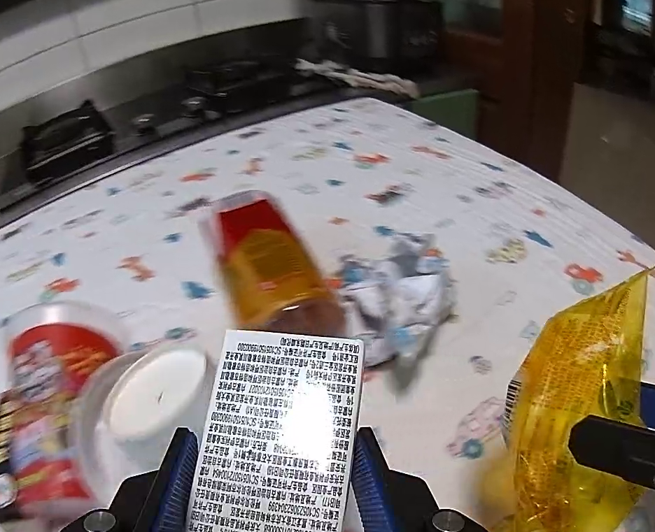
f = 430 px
Which is farther out, point (439,353) or point (607,223)?
=> Point (607,223)
Can you tell how far the table at (481,214) is from the camera? I need it in centimeters.
=> 42.0 cm
